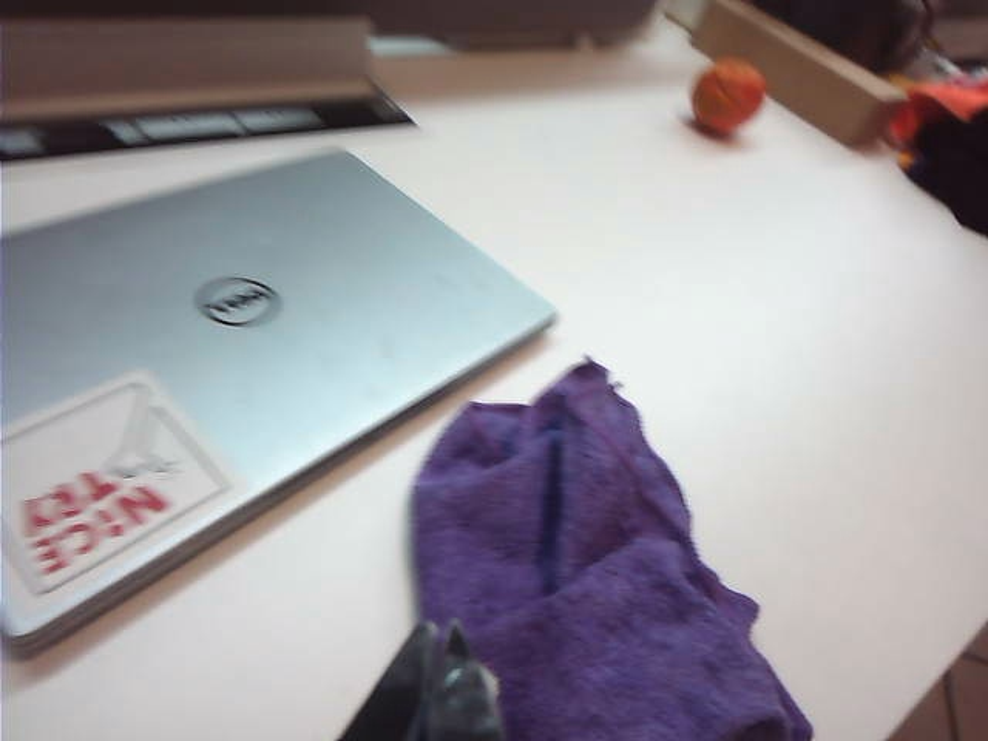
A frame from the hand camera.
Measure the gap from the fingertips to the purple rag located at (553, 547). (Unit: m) My estimate: 0.23 meters.
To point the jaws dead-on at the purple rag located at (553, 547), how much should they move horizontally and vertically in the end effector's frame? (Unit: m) It's 0.03 meters right and 0.15 meters down in the gripper's frame.
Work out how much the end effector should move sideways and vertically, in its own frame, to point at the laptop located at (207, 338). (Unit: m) The sideways and vertical offset from the gripper's axis to the laptop located at (207, 338) is 0.15 meters left and 0.09 meters down.
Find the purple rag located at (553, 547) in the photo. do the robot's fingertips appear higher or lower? The robot's fingertips are lower in the photo.
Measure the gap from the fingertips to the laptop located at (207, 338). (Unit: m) My estimate: 0.32 meters.
